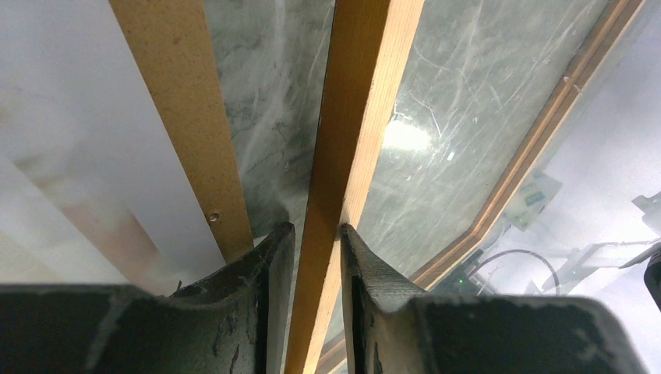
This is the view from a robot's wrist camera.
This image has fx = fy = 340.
1. Which one is deeper in the image, pixel <455, 185> or pixel <160, 155>? Answer in a sentence.
Comparing how far pixel <160, 155> and pixel <455, 185> are from the camera, the farther is pixel <455, 185>.
2. I want to know how far pixel <400, 262> is from the camera. Answer in millimetres. Answer in a sentence.
In this image, the depth of pixel <400, 262> is roughly 331 mm.
3. Pixel <627, 329> vs pixel <351, 146>, which is nearer the lens? Answer in a sentence.
Comparing pixel <627, 329> with pixel <351, 146>, the nearer to the camera is pixel <351, 146>.
